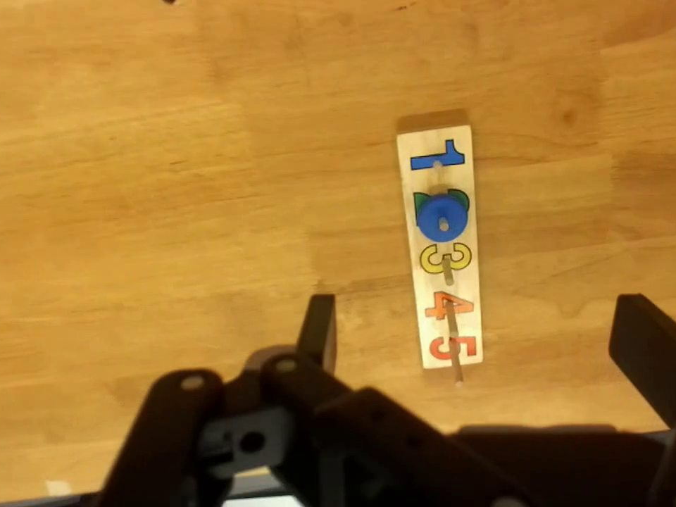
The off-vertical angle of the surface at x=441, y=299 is 87 degrees.
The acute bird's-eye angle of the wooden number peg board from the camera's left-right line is 81 degrees.
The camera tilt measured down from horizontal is 62 degrees.
